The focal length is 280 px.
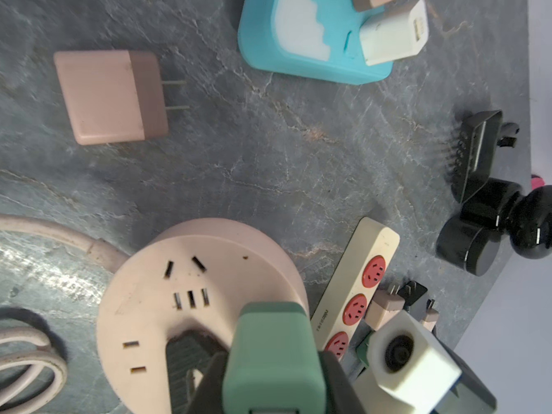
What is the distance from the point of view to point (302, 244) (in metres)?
0.276

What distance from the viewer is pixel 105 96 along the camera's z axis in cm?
13.4

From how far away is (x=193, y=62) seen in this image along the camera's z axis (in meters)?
0.176

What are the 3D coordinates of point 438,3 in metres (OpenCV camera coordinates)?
(0.162, -0.191, 0.286)

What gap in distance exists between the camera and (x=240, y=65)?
0.632 ft

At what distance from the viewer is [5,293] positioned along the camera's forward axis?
0.155 metres

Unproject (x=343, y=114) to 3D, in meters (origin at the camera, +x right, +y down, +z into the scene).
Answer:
(0.062, -0.079, 0.258)

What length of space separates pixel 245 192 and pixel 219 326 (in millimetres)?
128

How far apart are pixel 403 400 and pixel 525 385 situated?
741 mm

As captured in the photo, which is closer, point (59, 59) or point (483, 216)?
point (59, 59)

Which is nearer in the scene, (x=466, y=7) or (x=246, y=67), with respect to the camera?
(x=246, y=67)

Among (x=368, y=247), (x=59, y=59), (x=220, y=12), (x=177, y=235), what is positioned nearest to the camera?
(x=177, y=235)

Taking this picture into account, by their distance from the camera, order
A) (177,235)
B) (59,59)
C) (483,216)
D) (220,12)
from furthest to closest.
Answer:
(483,216) > (220,12) > (59,59) > (177,235)

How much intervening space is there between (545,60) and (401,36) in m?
0.438

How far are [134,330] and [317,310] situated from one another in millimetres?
243

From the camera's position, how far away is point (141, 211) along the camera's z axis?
0.183m

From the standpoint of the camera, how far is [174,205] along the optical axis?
0.636 feet

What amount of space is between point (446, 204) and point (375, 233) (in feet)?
0.641

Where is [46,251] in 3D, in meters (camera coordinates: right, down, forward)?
(-0.136, 0.025, 0.160)

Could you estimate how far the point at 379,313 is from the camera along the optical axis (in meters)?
0.366

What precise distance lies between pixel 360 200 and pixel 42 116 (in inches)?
10.73

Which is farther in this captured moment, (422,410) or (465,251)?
(465,251)

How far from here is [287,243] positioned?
26.5cm
